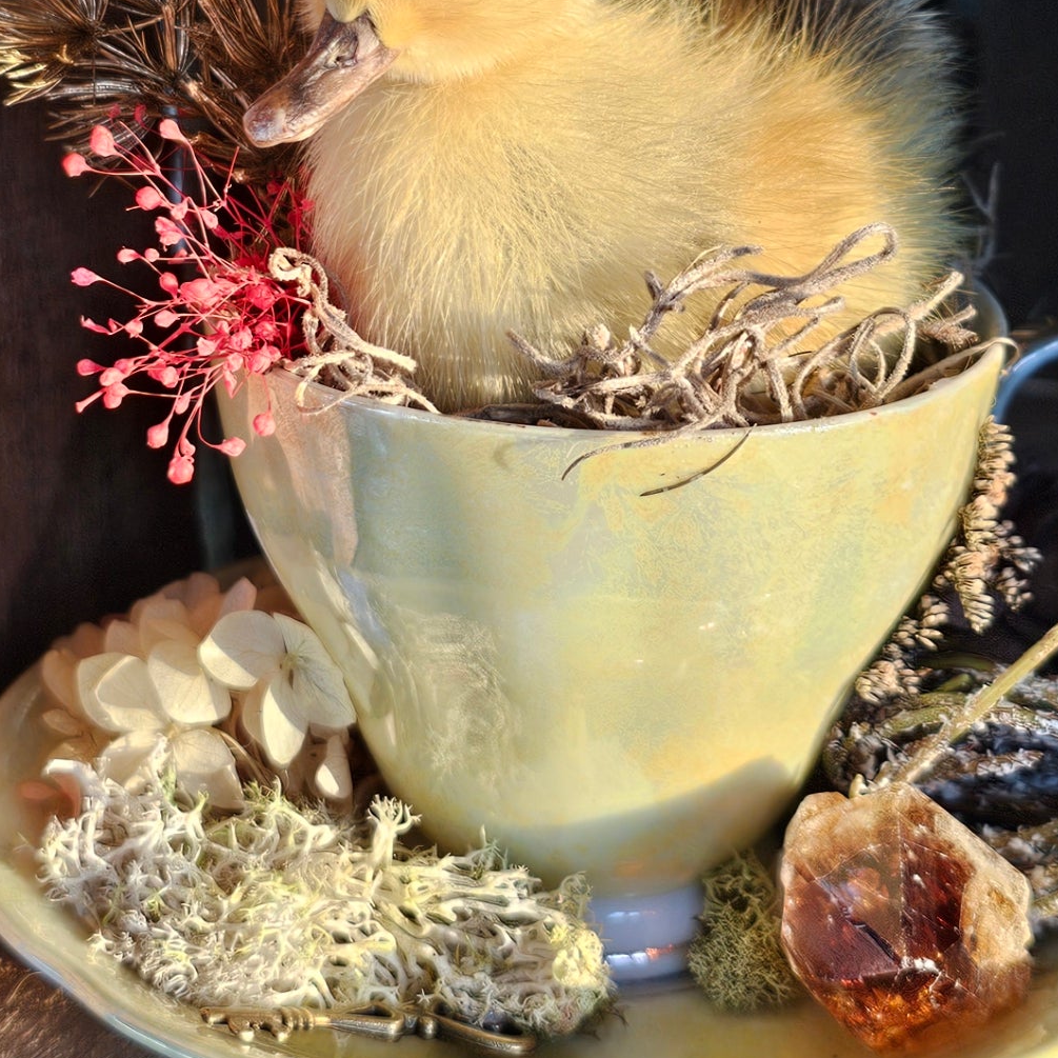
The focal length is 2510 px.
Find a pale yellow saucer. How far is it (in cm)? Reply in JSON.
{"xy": [653, 1037], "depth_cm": 28.4}
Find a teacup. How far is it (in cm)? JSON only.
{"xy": [606, 616], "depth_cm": 27.7}
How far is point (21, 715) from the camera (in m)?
0.319
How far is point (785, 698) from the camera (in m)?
0.291
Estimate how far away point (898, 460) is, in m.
0.281
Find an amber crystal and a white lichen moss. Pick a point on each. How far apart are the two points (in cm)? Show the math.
Amber crystal: at (901, 916), depth ≈ 27.5 cm
White lichen moss: at (317, 907), depth ≈ 28.6 cm
Difference in the image plane ≈ 6.6 cm
Depth difference = 28.6 − 27.5 = 1.1 cm
Total distance = √(difference in the image plane² + depth difference²) = √(6.6² + 1.1²) = 6.7 cm
